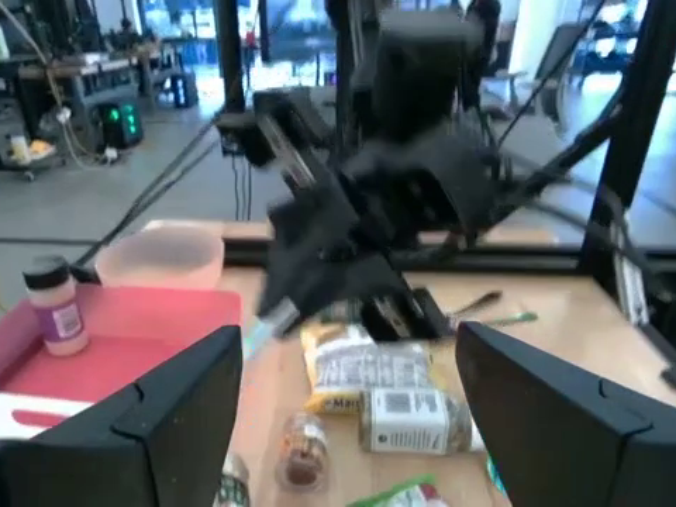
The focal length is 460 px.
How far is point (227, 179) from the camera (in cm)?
367.7
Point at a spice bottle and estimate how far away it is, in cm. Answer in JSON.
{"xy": [417, 421], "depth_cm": 38.4}
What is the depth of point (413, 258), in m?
0.682
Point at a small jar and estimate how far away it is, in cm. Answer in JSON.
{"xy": [48, 276], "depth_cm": 48.9}
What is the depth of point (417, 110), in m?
0.284
